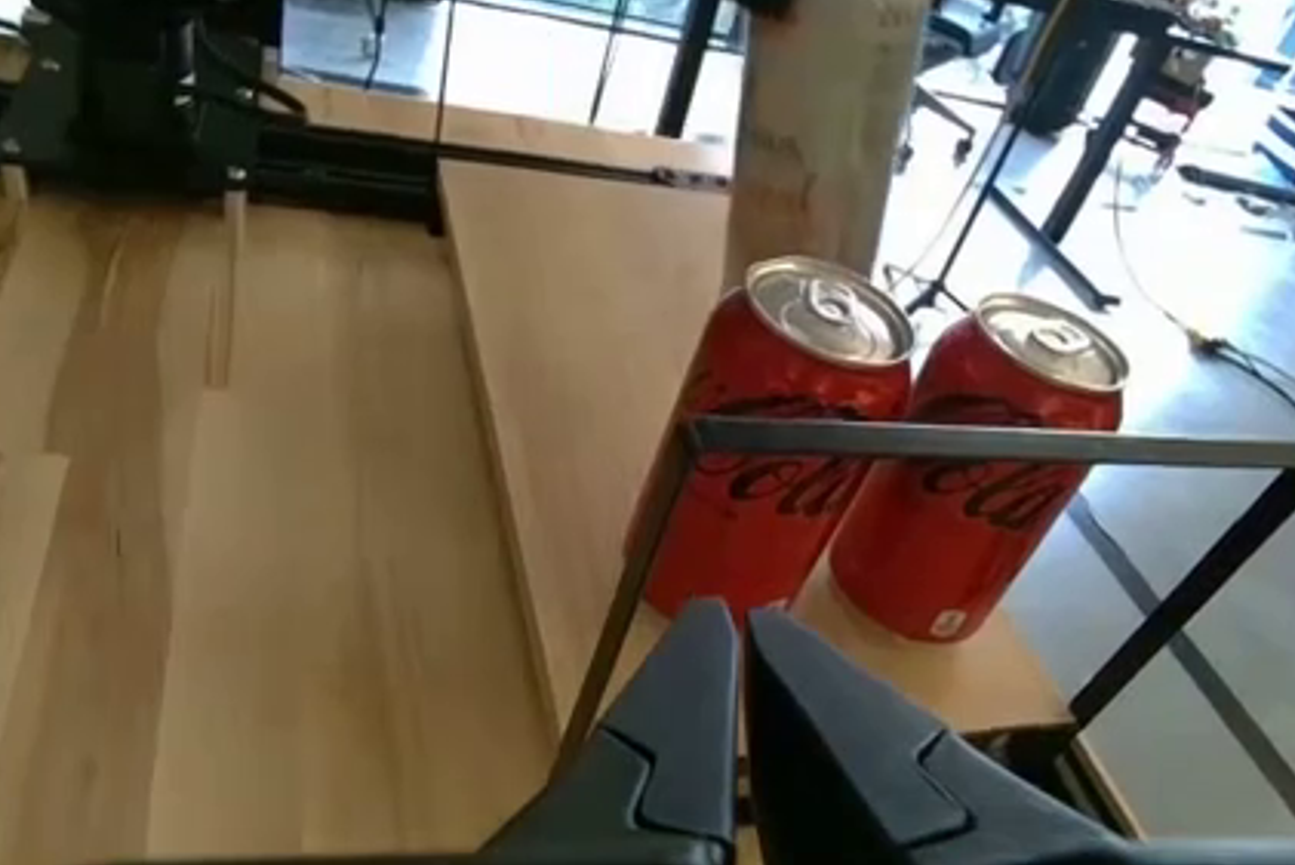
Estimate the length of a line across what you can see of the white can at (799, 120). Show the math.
Physical size ≈ 5.1 cm
Edge pixels: (742, 109), (899, 140)
Size in pixels = √((899 - 742)² + (140 - 109)²) = 160 px
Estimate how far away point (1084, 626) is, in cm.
186.3
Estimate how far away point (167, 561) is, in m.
0.371
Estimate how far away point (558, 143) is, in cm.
74.8
